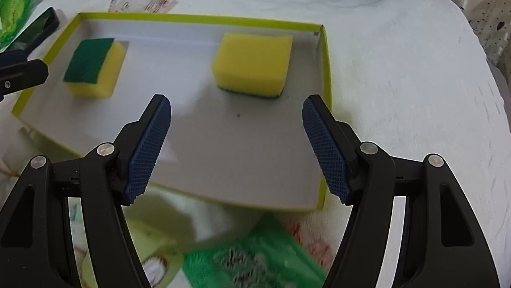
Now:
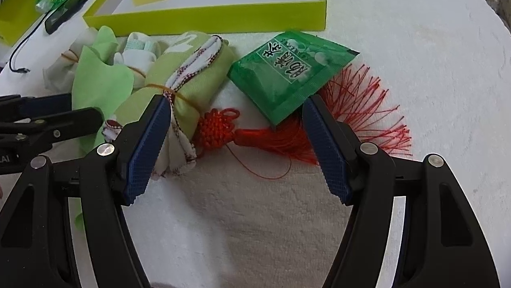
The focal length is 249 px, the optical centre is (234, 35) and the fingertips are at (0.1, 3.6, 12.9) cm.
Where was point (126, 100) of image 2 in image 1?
out of view
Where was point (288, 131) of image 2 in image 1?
out of view
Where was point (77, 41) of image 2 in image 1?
[10, 147]
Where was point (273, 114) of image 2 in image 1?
out of view
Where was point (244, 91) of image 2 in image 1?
out of view
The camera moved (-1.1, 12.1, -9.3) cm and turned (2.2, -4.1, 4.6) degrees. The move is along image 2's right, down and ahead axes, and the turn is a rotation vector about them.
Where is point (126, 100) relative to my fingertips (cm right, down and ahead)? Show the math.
Match in image 1: out of view, so can't triangulate
Depth by eye ≈ 14.7 cm
Right of the camera ≈ -7.0 cm
Down from the camera ≈ 4.2 cm
From the fingertips = (right, down, depth) - fingertips = (-7.0, 4.2, 14.7) - (0.1, 3.6, 12.9) = (-7.1, 0.6, 1.8) cm
Between the fingers? no
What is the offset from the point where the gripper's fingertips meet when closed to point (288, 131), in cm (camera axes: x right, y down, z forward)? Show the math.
Match in image 1: out of view, so can't triangulate
Depth by eye ≈ 14.3 cm
Right of the camera ≈ 3.4 cm
Down from the camera ≈ 5.9 cm
From the fingertips = (right, down, depth) - fingertips = (3.4, 5.9, 14.3) - (0.1, 3.6, 12.9) = (3.3, 2.3, 1.4) cm
Between the fingers? no
